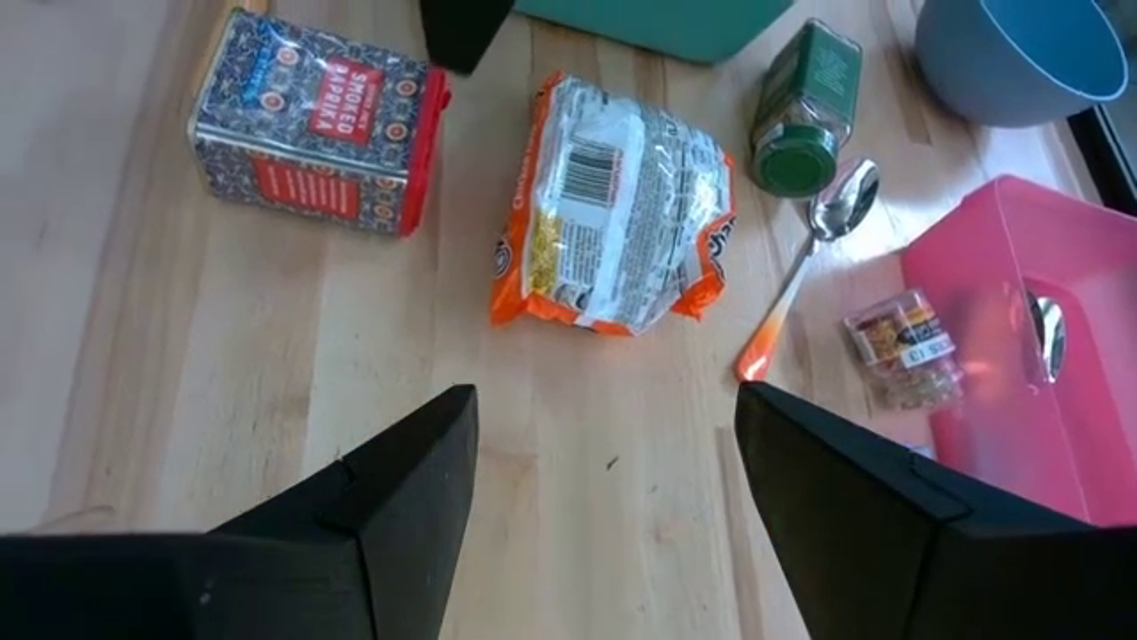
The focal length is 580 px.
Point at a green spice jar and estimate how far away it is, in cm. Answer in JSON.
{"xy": [807, 105], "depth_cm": 31.7}
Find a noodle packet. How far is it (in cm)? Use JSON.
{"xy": [622, 216], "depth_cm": 25.6}
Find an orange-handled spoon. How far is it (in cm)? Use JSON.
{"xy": [842, 203], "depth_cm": 33.2}
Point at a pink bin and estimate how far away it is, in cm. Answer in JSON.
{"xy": [1040, 436], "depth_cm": 26.7}
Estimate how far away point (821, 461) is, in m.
0.084
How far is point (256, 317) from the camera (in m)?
0.223
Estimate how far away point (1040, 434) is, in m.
0.267
